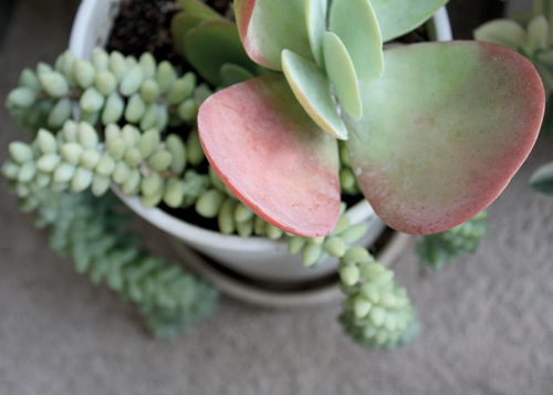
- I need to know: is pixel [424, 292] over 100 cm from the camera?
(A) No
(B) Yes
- (A) No
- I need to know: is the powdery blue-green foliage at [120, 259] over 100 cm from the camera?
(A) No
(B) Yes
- (A) No
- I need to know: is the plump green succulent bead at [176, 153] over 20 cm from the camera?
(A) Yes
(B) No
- (A) Yes
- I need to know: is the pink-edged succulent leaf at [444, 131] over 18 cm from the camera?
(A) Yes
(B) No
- (A) Yes
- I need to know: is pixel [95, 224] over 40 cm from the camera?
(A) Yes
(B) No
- (A) Yes
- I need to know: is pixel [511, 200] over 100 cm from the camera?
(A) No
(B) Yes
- (A) No
